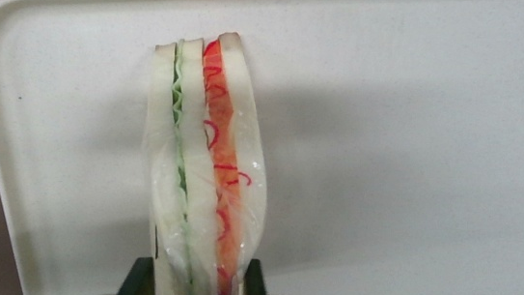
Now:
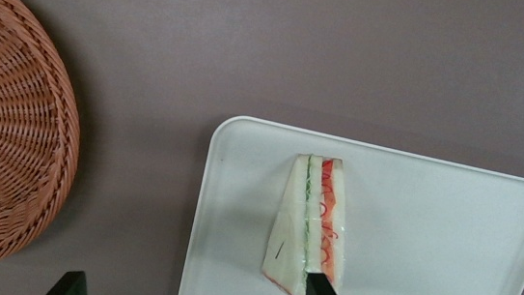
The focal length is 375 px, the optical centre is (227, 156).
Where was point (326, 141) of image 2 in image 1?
[201, 5]
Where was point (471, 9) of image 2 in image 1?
out of view
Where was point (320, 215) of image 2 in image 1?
[208, 145]
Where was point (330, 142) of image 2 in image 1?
[209, 5]
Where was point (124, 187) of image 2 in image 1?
out of view
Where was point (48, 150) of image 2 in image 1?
out of view
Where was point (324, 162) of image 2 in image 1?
[206, 48]
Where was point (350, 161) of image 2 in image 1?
[258, 33]
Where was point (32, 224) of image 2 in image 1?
out of view
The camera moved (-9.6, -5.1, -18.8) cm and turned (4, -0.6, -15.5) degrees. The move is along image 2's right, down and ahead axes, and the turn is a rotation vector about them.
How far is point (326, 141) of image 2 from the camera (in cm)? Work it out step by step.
In image 1: (201, 5)
Lens distortion: small
With the camera's turn undone = (201, 5) rotated by (-4, 0.6, 15.5) degrees = (242, 33)
Disparity in y = 33 − 141 = -108 px
Pixels from centre = 33 − 156 = -123 px
Depth = (focal length × move down − pixels from centre × move ahead) ÷ disparity = (375 × (-5.1) − (-123) × (-18.8)) ÷ (-108) = (-1912.5 − 2312.4) ÷ (-108) = -4224.9 ÷ (-108) = 39.1 cm
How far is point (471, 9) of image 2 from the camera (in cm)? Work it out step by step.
In image 1: out of view, so can't triangulate
Depth by eye ≈ 36.5 cm
